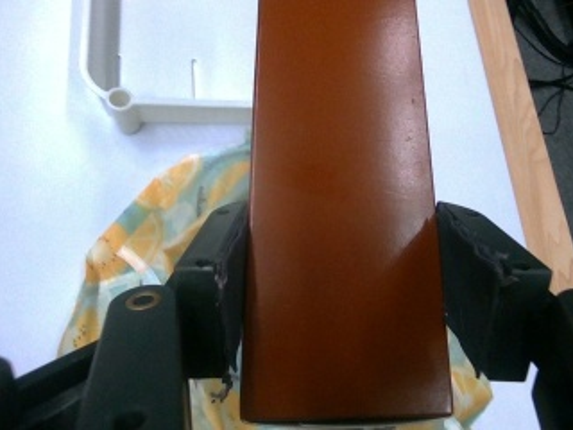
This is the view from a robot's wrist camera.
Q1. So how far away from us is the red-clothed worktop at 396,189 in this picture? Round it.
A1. This photo doesn't show any red-clothed worktop.

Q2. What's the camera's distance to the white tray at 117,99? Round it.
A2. Roughly 0.25 meters.

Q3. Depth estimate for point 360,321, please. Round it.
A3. Roughly 0.08 meters.

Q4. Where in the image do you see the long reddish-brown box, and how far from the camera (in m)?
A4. 337,205, 0.09 meters

